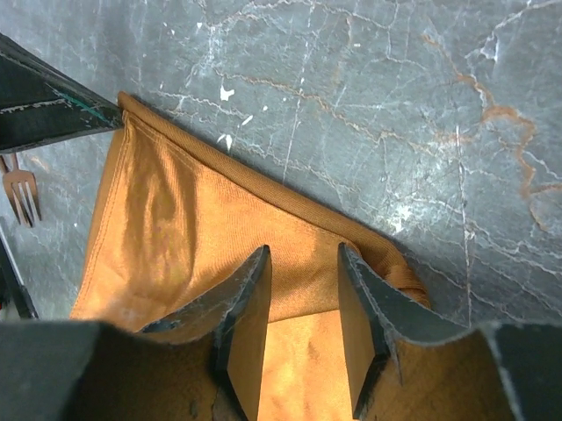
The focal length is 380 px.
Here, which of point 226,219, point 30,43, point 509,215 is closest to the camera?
point 509,215

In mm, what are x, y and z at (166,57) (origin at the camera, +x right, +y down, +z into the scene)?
(-69, -93, 236)

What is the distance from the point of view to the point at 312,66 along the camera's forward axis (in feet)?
0.529

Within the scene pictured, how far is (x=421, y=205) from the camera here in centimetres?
13.2

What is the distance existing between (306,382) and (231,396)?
4.26 inches

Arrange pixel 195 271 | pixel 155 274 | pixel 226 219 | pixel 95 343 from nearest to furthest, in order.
pixel 95 343, pixel 226 219, pixel 195 271, pixel 155 274

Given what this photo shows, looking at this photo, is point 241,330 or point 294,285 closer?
point 241,330

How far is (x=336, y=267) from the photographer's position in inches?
6.17

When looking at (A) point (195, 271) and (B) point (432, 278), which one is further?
(A) point (195, 271)

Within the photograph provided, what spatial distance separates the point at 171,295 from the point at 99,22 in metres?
0.215

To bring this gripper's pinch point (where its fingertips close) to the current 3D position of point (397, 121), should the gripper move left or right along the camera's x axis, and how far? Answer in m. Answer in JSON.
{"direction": "right", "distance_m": 0.033}

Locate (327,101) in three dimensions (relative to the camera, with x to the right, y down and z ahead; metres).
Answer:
(0.019, -0.045, 0.157)

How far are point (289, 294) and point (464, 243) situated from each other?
0.081 m

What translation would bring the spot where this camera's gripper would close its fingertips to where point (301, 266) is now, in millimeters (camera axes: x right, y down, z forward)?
(0, 8, 20)

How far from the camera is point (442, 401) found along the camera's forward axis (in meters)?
0.045

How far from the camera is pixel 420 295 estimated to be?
0.433 feet

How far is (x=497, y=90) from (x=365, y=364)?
92mm

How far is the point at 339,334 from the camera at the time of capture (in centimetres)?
15.8

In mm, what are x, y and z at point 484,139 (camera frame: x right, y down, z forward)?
(65, -23, 116)

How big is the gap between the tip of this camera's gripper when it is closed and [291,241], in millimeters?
23

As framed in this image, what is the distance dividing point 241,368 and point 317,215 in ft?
0.283

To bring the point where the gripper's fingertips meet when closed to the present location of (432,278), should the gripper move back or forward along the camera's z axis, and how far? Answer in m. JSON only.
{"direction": "back", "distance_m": 0.019}

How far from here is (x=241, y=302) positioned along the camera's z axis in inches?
3.59

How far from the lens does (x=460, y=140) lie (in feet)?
0.399

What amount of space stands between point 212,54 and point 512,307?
0.602ft

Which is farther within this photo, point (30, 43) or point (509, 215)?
point (30, 43)

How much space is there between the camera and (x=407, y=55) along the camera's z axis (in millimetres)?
132
